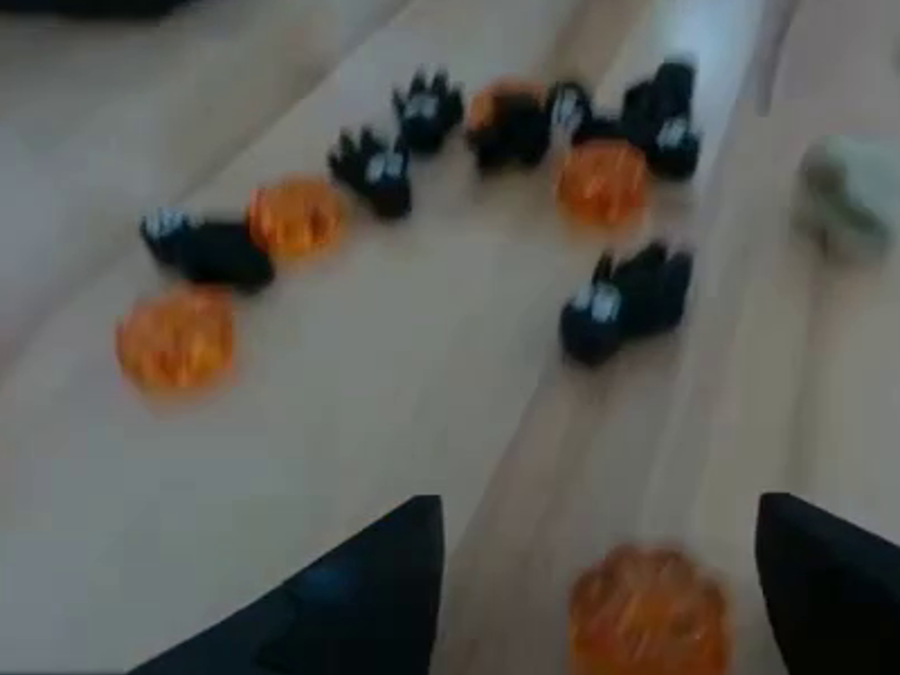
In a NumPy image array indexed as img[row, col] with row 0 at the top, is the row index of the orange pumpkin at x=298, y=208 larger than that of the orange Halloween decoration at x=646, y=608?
no
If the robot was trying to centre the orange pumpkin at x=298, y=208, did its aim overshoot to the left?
no
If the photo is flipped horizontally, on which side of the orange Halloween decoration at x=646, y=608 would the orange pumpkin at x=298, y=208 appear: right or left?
right
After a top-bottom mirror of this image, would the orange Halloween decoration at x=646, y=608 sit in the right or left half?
right
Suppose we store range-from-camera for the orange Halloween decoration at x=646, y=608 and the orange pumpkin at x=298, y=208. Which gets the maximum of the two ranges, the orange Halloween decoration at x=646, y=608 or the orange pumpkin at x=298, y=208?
the orange pumpkin
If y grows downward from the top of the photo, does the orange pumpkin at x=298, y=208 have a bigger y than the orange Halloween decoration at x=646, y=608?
no
